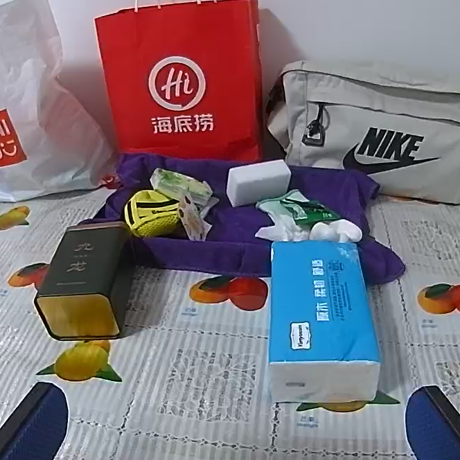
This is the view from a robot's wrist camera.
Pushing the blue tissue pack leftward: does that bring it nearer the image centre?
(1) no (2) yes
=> (2) yes
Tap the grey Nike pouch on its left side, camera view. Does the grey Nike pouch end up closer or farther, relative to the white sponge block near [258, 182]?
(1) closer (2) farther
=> (2) farther
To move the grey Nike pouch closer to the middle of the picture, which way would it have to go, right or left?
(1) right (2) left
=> (2) left
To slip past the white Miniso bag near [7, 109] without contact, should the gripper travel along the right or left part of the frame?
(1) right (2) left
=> (1) right
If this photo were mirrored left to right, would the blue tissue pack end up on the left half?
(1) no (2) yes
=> (2) yes
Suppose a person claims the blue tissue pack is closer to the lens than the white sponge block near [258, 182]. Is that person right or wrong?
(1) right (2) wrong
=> (1) right
